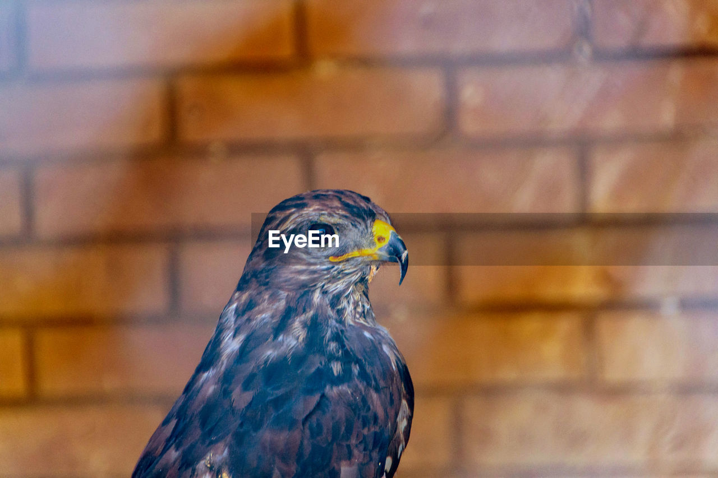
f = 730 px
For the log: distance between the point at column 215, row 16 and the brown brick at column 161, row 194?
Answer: Around 5.9 inches.
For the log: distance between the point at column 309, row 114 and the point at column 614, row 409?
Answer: Around 13.6 inches.
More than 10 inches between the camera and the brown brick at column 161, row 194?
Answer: yep
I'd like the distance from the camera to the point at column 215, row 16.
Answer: Depth: 23.0 inches.
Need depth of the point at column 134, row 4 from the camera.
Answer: Somewhere near 23.0 inches.
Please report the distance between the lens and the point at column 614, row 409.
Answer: Roughly 23.4 inches.
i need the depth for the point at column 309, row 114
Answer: Depth: 23.1 inches.
